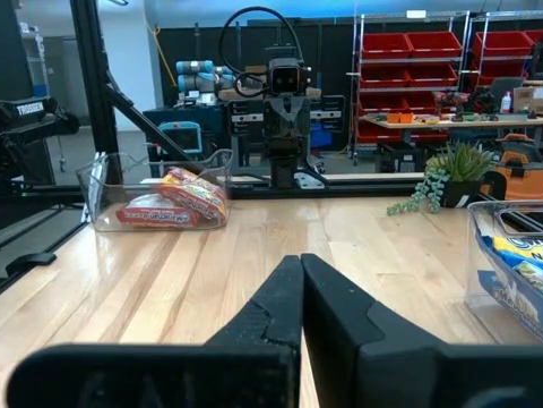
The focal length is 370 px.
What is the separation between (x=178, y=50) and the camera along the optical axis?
452.3 cm

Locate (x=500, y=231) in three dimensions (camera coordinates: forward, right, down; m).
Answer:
(0.374, 0.232, 0.028)

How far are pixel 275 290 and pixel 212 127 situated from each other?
107.92 inches

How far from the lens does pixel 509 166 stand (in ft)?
8.510

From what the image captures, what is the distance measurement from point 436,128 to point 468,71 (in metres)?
1.368

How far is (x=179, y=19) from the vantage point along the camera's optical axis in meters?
4.578

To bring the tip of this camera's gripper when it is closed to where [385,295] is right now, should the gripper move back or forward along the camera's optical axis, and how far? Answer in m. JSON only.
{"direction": "forward", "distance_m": 0.310}

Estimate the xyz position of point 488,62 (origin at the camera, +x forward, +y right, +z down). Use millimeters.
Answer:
(3715, 2175, -1416)

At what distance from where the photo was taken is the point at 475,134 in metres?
2.944

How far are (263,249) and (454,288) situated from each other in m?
0.251

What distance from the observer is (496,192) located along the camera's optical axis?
0.691m

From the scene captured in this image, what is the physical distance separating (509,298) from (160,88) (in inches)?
197.74

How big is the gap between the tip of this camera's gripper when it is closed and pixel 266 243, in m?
0.453

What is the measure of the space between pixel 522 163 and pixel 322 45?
2.541 meters

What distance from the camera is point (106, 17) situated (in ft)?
15.329

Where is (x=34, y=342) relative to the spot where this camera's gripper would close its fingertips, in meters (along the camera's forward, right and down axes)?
(0.242, -0.242, 0.118)

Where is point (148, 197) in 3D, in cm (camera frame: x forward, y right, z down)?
(60.7, -20.6, -1.0)

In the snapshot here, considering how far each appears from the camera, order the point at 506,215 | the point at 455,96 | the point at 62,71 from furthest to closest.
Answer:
the point at 62,71, the point at 455,96, the point at 506,215

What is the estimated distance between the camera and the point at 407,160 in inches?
111.24

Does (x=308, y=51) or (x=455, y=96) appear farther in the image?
(x=308, y=51)

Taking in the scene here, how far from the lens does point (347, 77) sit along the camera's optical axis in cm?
423.5

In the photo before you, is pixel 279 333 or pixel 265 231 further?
pixel 265 231

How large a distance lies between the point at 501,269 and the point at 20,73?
349.4 centimetres

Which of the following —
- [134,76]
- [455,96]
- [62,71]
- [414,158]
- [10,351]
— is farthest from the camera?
[134,76]

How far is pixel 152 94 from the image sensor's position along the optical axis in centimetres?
480.5

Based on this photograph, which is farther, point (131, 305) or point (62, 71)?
point (62, 71)

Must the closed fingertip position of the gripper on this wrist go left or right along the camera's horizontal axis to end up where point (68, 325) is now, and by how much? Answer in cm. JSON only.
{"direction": "left", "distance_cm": 22.1}
